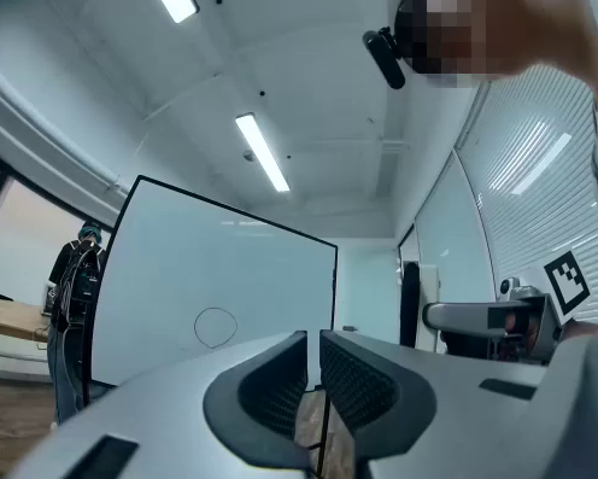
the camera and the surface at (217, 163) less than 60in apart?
No
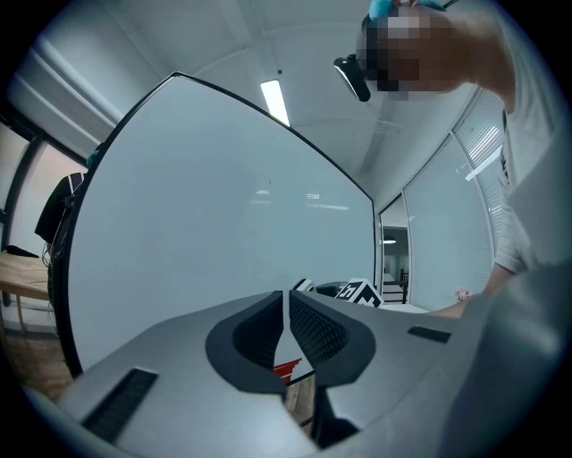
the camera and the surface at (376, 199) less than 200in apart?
Yes
